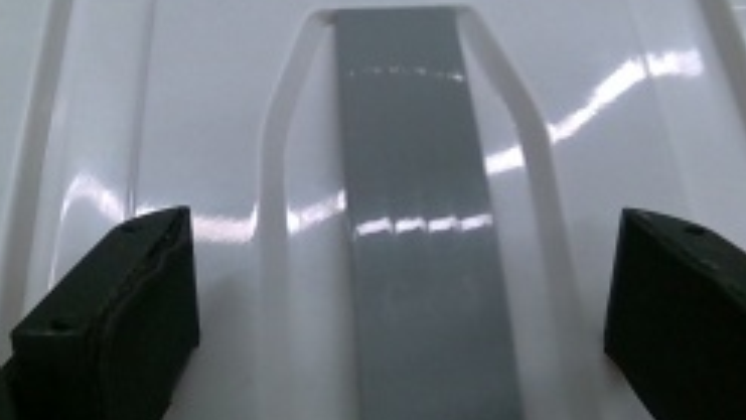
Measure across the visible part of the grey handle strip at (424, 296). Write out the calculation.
True span: about 2.6 cm
Endpoints: (355, 301), (503, 291)
Span in the image = sqrt((503 - 355)^2 + (301 - 291)^2) = 148 px
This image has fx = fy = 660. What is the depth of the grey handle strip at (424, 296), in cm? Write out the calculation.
Depth = focal length * true span / span in the image = 660 * 2.6 / 148 = 11.6 cm
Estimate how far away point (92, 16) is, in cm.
13.6
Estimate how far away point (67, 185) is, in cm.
12.2
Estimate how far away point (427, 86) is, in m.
0.133
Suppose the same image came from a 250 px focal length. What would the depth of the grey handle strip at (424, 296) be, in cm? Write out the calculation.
Depth = focal length * true span / span in the image = 250 * 2.6 / 148 = 4.4 cm
